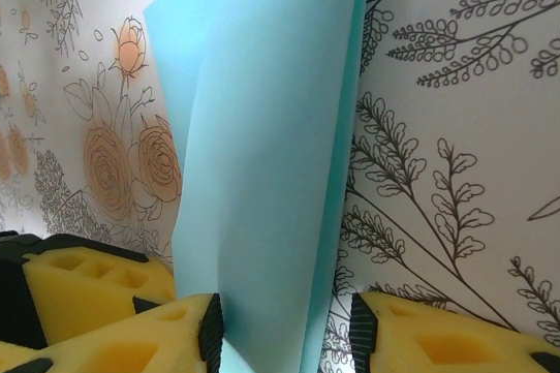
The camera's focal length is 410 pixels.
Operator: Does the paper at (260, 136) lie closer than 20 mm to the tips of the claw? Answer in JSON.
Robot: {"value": false}
